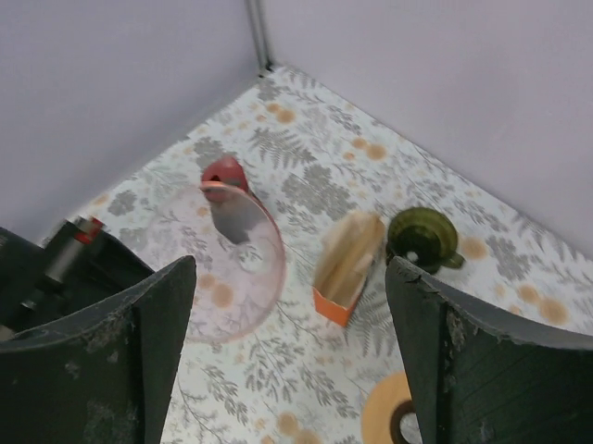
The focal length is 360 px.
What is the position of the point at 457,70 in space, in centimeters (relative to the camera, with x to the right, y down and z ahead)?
(25.1, -23.6, 55.6)

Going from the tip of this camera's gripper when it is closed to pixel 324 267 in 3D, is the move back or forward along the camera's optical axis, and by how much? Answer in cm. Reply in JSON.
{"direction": "forward", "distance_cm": 34.5}

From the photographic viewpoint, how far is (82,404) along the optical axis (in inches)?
2.75

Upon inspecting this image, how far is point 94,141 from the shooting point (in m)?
0.724

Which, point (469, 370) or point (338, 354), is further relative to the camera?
point (338, 354)

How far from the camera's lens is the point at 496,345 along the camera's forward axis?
70 millimetres

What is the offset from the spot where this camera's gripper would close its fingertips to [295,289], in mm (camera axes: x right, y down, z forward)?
(2, 96, 469)

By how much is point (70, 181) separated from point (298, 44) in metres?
0.564

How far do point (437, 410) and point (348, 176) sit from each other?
0.634 m

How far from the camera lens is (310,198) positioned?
0.699 m

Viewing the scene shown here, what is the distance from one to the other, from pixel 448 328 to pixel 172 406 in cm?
57.3

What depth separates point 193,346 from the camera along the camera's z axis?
591mm

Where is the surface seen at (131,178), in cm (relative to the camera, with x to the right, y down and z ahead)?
(-34.5, -9.4, 76.1)

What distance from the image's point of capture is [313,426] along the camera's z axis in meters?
0.522

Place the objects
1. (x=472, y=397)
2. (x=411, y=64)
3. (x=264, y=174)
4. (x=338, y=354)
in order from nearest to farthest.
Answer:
(x=472, y=397) → (x=338, y=354) → (x=411, y=64) → (x=264, y=174)

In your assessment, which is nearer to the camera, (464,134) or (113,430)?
(113,430)

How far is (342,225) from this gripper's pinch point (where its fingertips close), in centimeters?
39.0

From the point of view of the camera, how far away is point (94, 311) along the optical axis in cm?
9.2

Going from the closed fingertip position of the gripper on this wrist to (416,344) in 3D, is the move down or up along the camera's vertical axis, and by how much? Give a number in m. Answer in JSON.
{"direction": "down", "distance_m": 0.021}

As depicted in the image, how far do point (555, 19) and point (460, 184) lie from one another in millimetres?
309

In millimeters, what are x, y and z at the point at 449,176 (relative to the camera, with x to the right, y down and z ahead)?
(296, -90, 692)

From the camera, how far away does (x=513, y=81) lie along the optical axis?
504 millimetres

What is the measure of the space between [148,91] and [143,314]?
753 millimetres

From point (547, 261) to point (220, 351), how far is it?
558mm

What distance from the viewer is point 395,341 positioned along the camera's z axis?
22.25 inches

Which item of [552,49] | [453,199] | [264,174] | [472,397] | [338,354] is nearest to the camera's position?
[472,397]

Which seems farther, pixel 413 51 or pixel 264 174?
pixel 264 174
